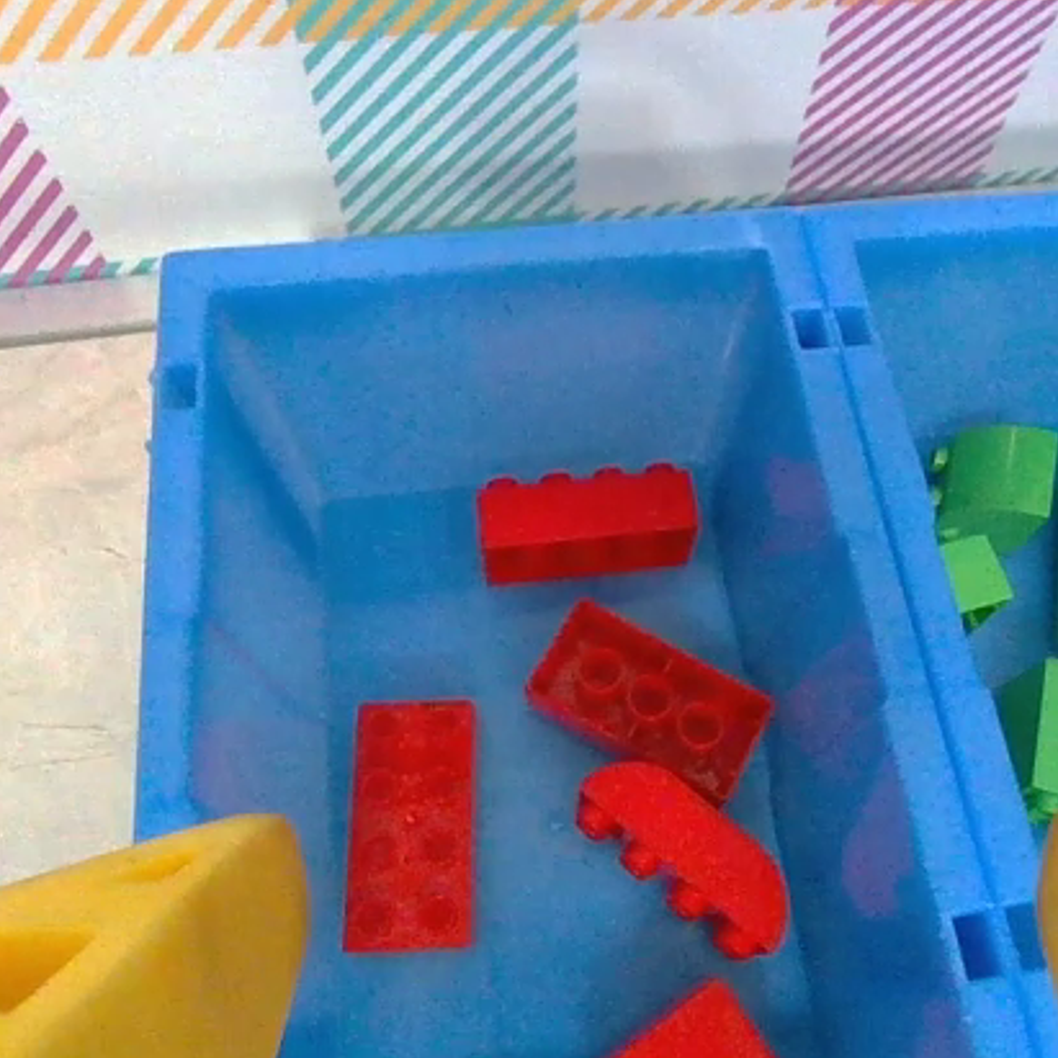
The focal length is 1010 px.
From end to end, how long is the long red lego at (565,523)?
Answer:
I make the long red lego at (565,523) about 6.5 centimeters.
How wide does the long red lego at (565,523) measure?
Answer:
About 3.0 centimeters.
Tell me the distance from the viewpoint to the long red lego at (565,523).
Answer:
Its depth is about 29.7 centimeters.
